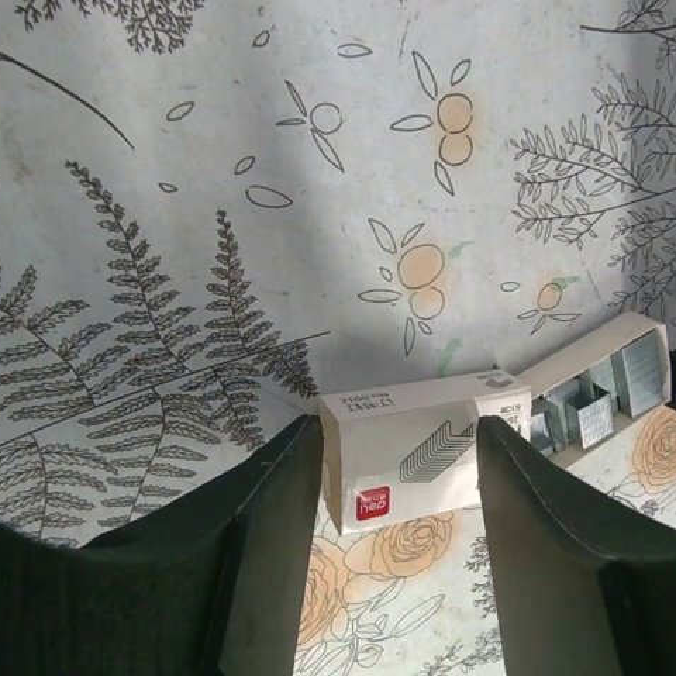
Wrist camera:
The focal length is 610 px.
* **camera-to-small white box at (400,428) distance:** 14 centimetres
